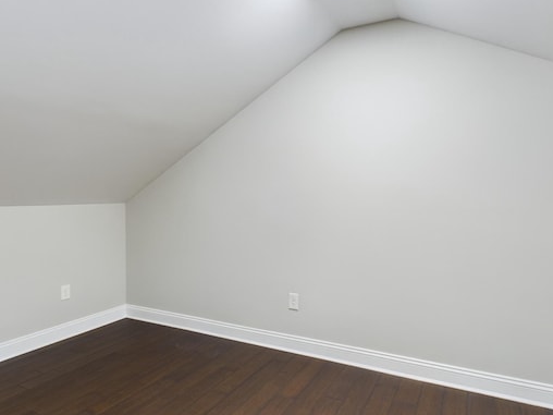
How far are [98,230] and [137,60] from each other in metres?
1.89

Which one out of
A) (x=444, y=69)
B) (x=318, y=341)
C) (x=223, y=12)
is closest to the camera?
(x=223, y=12)

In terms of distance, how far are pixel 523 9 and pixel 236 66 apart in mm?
1541

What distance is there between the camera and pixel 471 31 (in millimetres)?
2112

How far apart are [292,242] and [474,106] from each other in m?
1.48

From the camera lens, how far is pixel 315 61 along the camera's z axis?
8.76 feet

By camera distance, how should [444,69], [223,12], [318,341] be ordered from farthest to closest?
[318,341] > [444,69] > [223,12]

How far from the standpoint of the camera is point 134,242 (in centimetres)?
351

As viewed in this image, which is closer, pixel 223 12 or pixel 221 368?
pixel 223 12

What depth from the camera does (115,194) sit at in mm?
3288

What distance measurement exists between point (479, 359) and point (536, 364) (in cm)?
29

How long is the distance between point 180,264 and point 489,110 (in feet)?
8.50

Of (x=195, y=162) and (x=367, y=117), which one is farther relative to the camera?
(x=195, y=162)

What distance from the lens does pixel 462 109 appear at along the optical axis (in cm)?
225

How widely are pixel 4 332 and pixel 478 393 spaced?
124 inches

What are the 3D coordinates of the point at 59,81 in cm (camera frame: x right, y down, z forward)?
(-104, -61, 179)

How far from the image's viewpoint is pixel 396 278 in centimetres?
245

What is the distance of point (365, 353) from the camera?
2.56m

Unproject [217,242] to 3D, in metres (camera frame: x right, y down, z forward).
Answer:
(-0.49, 0.29, 3.09)

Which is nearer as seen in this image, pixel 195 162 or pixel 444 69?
pixel 444 69

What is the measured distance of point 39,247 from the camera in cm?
284

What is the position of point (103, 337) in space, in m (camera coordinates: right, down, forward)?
(-1.41, 1.06, 3.07)

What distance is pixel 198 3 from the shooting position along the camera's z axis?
5.79 ft
